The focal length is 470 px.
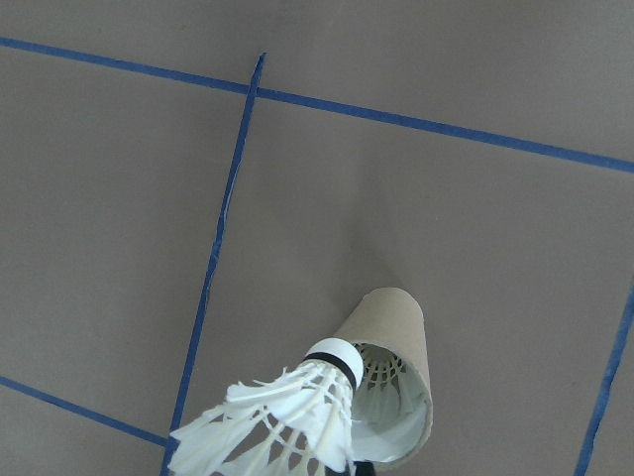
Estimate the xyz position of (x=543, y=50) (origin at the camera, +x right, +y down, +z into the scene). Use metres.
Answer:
(0.197, -0.171, 0.404)

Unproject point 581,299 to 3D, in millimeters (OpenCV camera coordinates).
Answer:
(230, 46, 404)

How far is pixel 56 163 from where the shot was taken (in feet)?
1.700

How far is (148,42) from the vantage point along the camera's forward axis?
489 millimetres

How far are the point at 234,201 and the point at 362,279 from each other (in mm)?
150

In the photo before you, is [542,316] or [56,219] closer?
[542,316]

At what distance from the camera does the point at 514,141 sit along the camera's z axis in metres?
0.411

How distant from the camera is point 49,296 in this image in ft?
1.724

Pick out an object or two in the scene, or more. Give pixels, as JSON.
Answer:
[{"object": "shuttlecock", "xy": [286, 416]}]

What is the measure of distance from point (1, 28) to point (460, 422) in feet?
2.142

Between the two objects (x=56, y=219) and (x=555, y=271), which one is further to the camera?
(x=56, y=219)

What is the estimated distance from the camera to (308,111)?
45.1 cm

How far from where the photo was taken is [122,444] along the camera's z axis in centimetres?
51.2

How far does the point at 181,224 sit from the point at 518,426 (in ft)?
1.235

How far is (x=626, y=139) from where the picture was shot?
15.42 inches

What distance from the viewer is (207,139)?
0.475 m

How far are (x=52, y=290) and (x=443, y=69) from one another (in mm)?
473
